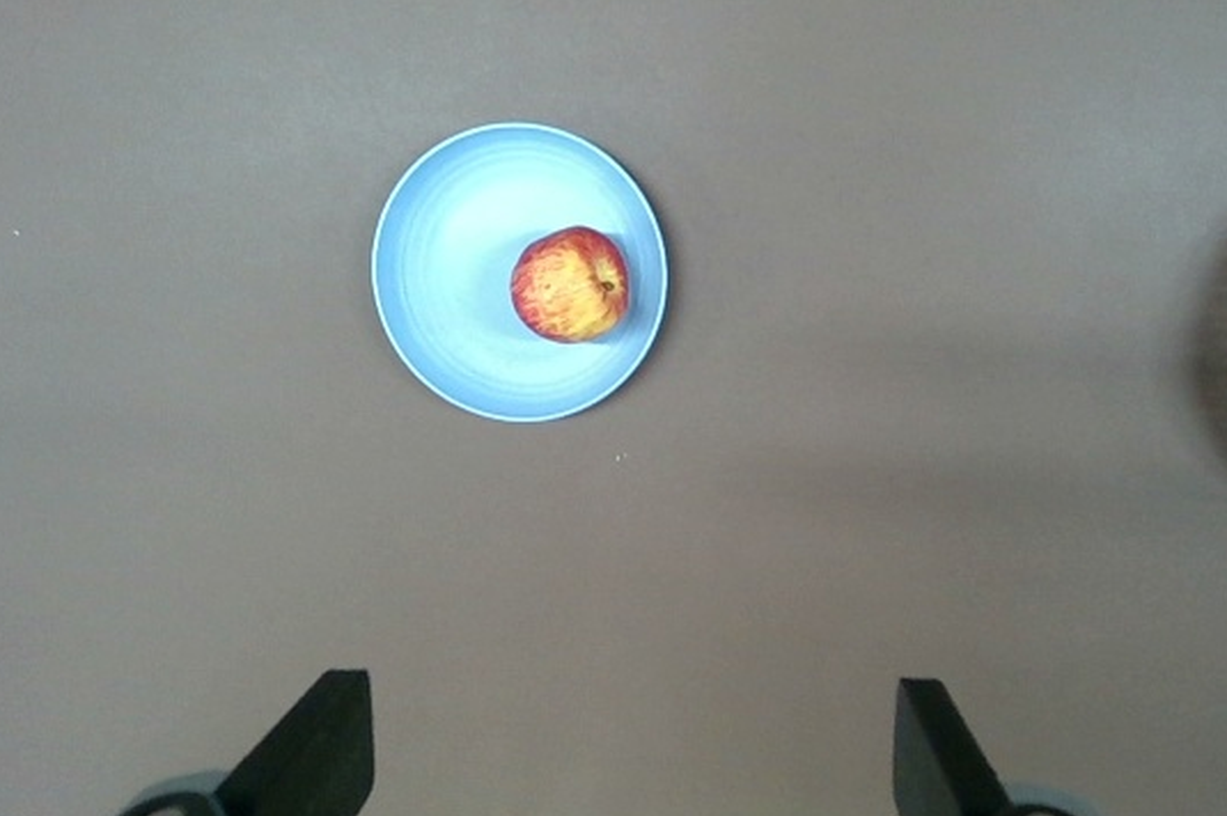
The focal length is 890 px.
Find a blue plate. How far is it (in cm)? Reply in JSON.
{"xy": [496, 189], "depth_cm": 60.2}
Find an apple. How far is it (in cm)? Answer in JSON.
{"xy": [569, 280], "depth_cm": 54.7}
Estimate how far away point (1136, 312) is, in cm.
61.2
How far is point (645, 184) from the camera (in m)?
0.607
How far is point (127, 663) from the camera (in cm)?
68.5
